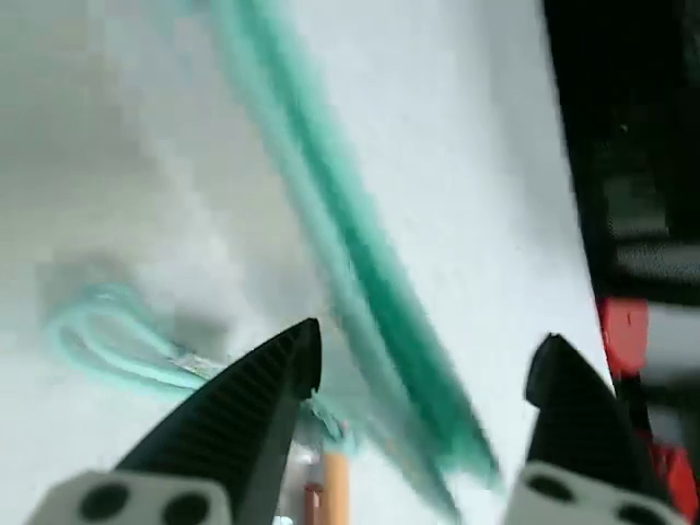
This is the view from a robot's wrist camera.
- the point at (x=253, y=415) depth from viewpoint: 3.8 inches
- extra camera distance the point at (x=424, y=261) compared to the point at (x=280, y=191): 2.9 inches
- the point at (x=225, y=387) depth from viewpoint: 4.1 inches
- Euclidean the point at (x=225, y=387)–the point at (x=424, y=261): 8.9 inches
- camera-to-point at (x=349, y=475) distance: 10.6 inches
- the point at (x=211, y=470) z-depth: 3.2 inches
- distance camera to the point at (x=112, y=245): 7.6 inches
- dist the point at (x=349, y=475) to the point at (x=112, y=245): 6.7 inches
